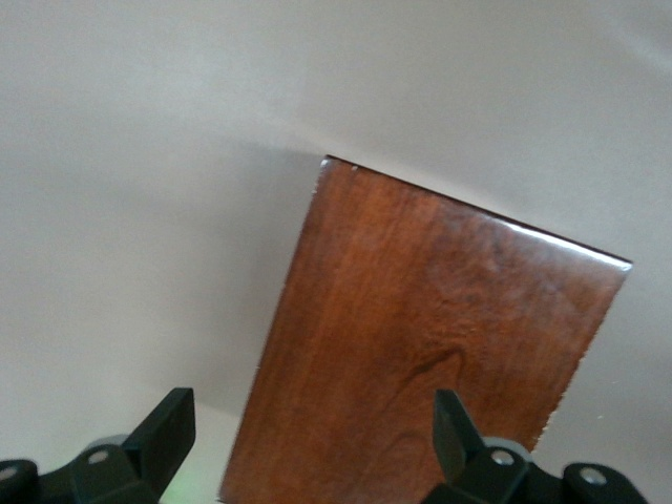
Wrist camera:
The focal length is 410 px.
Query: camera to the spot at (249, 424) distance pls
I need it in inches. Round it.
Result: 15
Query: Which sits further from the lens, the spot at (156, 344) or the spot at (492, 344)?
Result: spot at (156, 344)
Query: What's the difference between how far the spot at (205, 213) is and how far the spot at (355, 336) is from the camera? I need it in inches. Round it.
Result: 8
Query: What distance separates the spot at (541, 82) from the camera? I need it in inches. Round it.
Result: 19
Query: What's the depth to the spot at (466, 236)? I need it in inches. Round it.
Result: 13
